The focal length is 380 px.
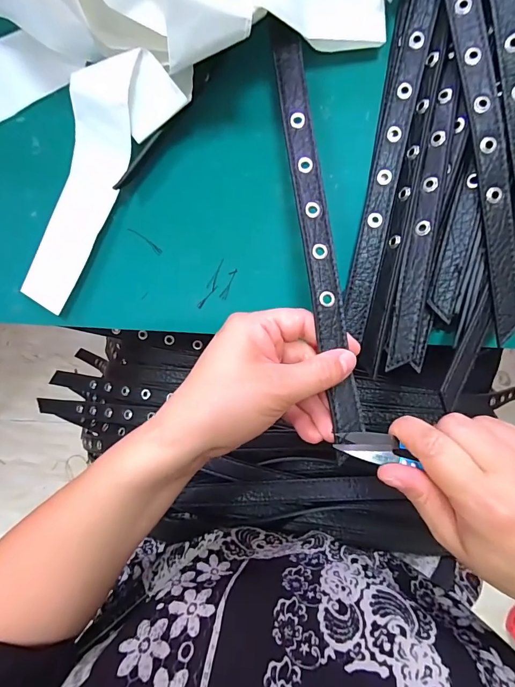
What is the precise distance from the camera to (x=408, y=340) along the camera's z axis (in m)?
0.26

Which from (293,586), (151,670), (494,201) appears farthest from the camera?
(494,201)

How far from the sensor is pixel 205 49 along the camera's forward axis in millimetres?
211

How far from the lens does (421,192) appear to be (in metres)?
0.26

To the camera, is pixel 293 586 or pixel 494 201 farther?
pixel 494 201

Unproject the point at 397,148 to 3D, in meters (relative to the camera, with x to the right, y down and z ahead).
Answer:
(0.098, -0.136, 0.265)

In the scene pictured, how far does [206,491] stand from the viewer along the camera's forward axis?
0.34m

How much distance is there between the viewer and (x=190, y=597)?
0.21 m

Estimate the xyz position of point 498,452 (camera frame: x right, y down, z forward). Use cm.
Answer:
(12.0, 5.5, 18.9)

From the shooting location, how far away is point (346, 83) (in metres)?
0.27

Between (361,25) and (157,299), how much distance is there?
233 millimetres

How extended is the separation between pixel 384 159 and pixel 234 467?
272 mm

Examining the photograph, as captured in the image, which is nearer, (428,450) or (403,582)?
(428,450)

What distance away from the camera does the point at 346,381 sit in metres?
0.23

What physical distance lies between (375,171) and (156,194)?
160 millimetres

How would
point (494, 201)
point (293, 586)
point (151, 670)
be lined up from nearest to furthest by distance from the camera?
point (151, 670) < point (293, 586) < point (494, 201)

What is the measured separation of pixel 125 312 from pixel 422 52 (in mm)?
277

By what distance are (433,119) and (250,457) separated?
29.2 centimetres

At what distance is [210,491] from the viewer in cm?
33.7

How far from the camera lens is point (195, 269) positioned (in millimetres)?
285

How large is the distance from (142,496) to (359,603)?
0.14m

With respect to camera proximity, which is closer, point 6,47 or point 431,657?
point 431,657

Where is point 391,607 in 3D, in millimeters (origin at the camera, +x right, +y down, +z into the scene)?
(75, 148, 212)
